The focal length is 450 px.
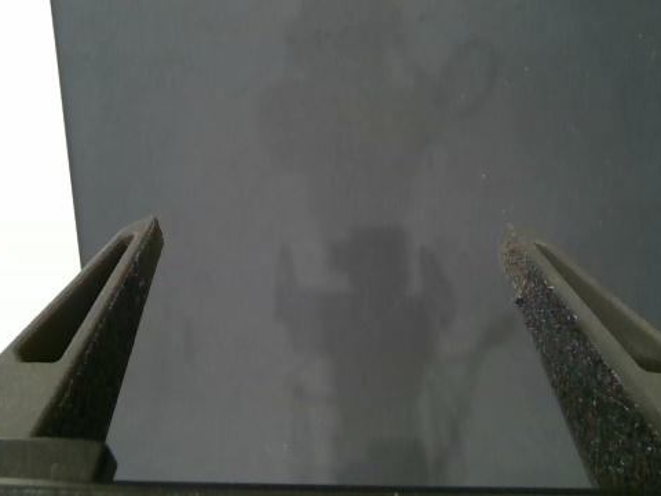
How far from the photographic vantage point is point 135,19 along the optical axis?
346mm

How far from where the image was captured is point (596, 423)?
8.8 cm

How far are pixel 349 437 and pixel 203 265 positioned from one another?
0.179 metres

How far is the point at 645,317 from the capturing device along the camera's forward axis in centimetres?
32.9

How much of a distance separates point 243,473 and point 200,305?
0.472 feet

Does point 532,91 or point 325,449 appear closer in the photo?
point 532,91

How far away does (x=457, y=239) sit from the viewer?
0.336m

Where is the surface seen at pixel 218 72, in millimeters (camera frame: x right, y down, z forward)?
(-88, -138, 343)

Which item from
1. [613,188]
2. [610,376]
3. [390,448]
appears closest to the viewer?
[610,376]

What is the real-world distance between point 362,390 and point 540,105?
0.245m

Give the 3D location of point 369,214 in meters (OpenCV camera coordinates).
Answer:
(0.029, -0.025, 0.341)

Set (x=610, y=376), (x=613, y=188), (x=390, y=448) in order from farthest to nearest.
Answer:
(x=390, y=448) → (x=613, y=188) → (x=610, y=376)

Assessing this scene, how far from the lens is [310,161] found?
1.121 feet

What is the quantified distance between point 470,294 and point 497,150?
105mm

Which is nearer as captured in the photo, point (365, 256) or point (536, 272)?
point (536, 272)

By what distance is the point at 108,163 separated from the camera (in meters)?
0.355

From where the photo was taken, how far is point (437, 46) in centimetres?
32.8

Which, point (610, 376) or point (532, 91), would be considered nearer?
point (610, 376)

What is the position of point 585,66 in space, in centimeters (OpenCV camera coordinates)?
(17.6, -12.5, 32.1)

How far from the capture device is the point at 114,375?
0.089 m

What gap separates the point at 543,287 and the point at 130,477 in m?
0.396

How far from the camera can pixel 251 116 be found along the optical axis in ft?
1.125

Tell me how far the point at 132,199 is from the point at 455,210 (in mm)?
254
